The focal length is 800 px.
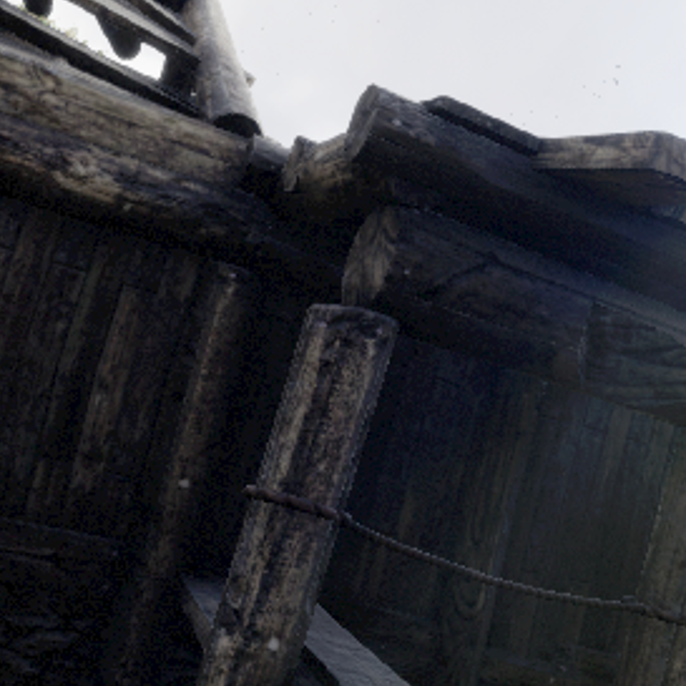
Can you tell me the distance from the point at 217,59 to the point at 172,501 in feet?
12.9

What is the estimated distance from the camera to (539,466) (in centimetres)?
656

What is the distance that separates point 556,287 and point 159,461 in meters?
2.85

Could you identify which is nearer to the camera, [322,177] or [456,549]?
[322,177]

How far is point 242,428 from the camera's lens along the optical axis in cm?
570

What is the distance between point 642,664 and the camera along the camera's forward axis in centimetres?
415

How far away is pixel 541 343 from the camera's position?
399 cm

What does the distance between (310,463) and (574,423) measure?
3830mm

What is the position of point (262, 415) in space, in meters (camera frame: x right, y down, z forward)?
(-0.59, 0.54, 5.76)

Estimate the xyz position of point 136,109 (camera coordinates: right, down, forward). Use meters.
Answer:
(-1.38, -1.48, 5.68)

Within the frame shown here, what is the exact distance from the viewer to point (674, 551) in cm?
430

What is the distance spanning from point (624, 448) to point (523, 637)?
71.0 inches

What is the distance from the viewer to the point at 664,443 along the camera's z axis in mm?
7126

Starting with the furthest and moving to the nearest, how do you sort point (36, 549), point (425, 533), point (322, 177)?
point (425, 533)
point (36, 549)
point (322, 177)

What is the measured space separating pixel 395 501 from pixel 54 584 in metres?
2.57

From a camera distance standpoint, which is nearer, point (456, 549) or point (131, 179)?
point (131, 179)

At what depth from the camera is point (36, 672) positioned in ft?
16.2

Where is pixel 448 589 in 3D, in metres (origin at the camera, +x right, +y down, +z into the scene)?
(0.82, 1.93, 6.11)

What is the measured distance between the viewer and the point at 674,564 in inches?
168

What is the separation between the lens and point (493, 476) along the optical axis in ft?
20.5

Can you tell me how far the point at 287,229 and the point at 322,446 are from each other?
2668 mm

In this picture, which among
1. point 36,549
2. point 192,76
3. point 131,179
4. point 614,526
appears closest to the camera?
point 36,549

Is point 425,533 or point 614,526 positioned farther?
point 614,526
